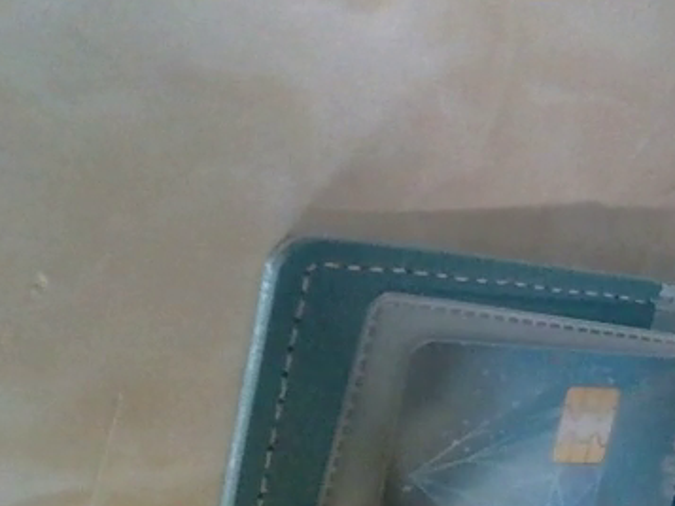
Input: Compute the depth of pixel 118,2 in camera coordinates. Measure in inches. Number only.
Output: 2.5
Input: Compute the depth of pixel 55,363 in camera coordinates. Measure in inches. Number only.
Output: 2.7
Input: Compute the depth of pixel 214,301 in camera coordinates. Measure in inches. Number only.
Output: 3.0
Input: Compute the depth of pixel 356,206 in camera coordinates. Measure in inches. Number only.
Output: 3.3
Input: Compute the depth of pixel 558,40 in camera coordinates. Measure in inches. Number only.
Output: 3.8
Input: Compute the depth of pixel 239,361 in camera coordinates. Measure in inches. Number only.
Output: 3.2
